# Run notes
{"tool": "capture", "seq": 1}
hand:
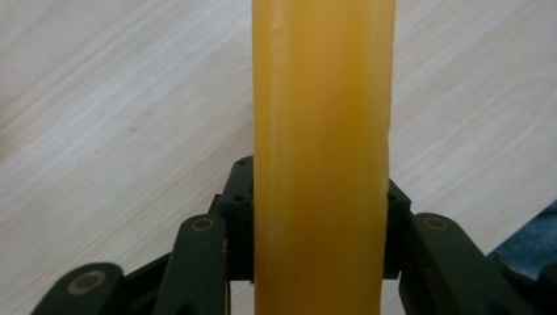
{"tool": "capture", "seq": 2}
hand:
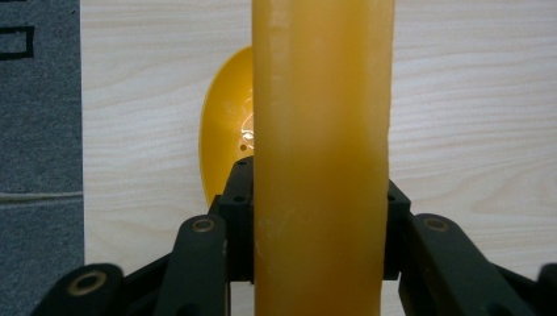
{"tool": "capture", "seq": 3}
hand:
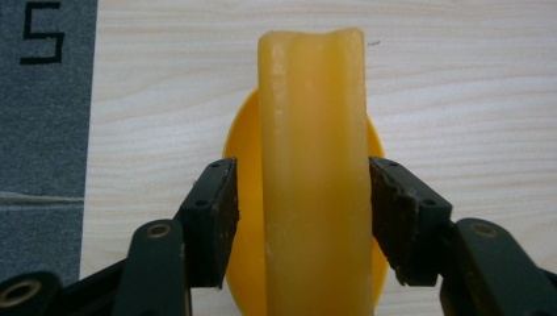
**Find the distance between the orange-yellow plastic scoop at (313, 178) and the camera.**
8.7 cm.

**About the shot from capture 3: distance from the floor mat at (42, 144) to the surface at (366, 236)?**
101.1 cm.

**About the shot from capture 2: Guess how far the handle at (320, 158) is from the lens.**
6.3 cm.

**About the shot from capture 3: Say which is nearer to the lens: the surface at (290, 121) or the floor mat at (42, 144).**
The surface at (290, 121).

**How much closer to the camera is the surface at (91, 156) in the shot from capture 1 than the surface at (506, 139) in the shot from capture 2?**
8.6 cm.

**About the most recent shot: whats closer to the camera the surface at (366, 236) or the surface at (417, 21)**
The surface at (366, 236).

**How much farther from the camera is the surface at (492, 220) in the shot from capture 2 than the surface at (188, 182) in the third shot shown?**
4.1 cm.

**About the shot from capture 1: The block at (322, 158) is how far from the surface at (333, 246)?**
2.1 cm.

